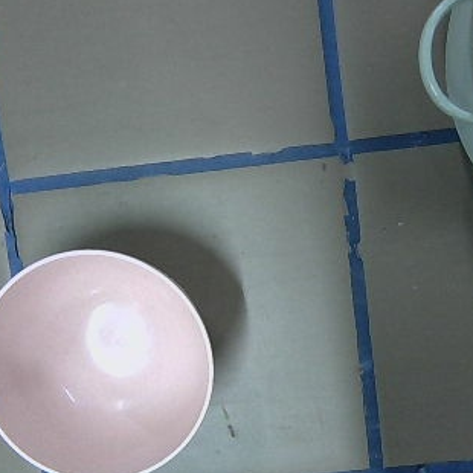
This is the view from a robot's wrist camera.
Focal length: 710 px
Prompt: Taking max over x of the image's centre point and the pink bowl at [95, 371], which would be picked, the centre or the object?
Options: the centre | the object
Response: the centre

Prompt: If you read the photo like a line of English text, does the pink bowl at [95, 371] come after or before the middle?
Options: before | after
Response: before

